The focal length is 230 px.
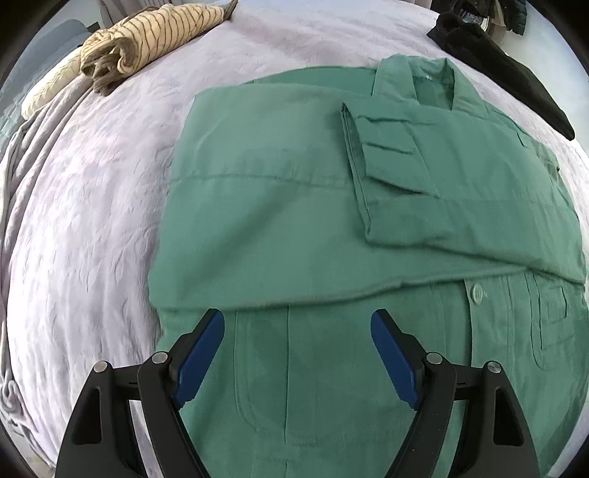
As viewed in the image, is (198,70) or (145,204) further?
(198,70)

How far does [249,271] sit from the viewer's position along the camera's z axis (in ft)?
0.463

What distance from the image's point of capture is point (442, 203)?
0.144 m

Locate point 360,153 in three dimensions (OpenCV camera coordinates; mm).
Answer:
(51, -72, 160)

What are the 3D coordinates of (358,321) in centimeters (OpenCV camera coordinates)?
(4.0, 4.7, 13.1)

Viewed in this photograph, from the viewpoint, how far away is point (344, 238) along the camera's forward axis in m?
0.145

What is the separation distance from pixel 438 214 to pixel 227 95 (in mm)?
220

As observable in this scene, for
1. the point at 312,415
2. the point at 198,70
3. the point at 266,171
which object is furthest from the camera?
the point at 198,70

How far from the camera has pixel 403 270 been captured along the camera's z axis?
0.135m

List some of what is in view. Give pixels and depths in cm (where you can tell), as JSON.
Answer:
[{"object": "large green button shirt", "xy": [294, 206], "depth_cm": 15.4}, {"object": "black garment", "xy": [508, 74]}, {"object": "lilac bed cover", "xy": [91, 220]}, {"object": "folded cream striped garment", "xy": [147, 40]}]

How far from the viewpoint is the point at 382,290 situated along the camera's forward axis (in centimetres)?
13.3

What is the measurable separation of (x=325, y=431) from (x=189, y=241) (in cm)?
15.8

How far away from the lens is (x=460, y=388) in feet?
0.169

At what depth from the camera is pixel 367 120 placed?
164 millimetres

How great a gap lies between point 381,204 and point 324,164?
51 mm

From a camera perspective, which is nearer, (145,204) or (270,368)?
(270,368)

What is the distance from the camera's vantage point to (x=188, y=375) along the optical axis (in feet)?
0.214

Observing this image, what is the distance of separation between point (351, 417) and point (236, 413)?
0.075 m
